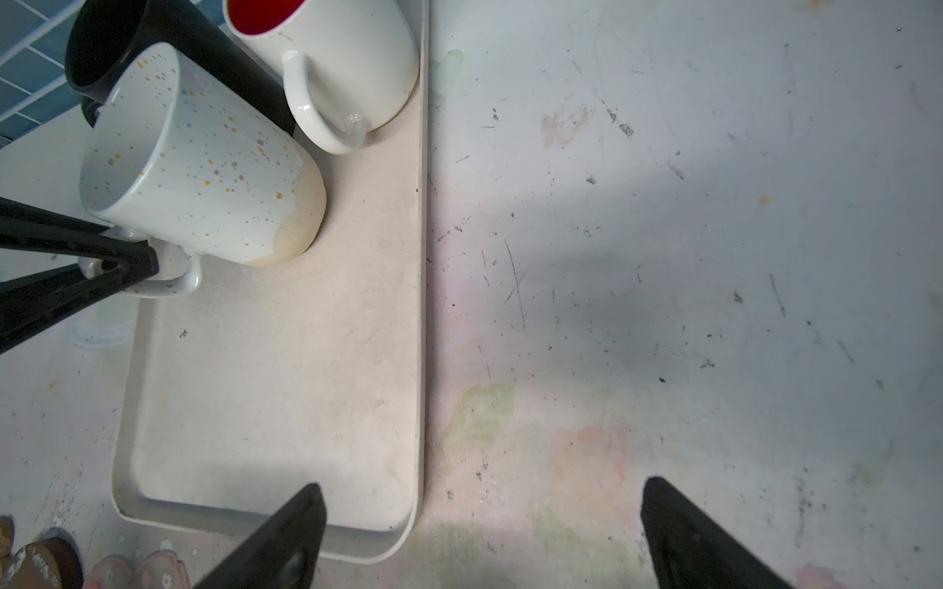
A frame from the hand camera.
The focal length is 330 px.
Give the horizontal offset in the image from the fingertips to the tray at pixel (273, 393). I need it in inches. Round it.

My estimate is 6 in to the left.

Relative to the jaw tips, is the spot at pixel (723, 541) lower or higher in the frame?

The spot at pixel (723, 541) is lower in the frame.

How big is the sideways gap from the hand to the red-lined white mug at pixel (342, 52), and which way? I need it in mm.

73 mm to the left or so.

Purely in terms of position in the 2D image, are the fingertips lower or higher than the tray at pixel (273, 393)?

In the 2D image, the fingertips appear lower than the tray at pixel (273, 393).

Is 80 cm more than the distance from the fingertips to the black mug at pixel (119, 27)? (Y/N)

Y

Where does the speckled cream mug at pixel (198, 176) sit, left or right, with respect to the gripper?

Confirmed: left.

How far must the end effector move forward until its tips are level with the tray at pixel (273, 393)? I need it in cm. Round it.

About 12 cm, forward only.

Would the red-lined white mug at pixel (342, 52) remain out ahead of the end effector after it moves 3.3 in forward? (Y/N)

Y

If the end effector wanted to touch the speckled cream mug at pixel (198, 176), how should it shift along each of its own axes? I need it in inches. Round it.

Move 6 in to the left, 3 in up and 5 in forward.

